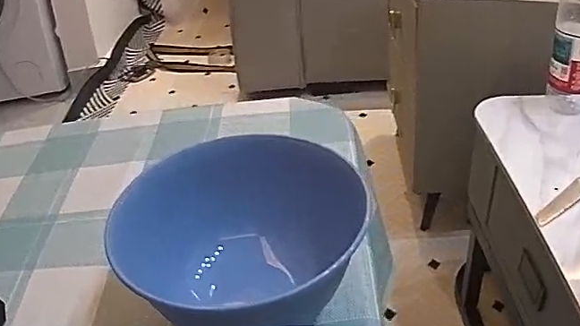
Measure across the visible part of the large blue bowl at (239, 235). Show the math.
True size ~ 16.1 cm
Edge pixels: (108, 259), (369, 213)
Apparent size = sqrt((369 - 108)**2 + (259 - 213)**2) = 265 px
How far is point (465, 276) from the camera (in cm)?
90.2
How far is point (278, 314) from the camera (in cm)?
28.6
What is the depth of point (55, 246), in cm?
43.3
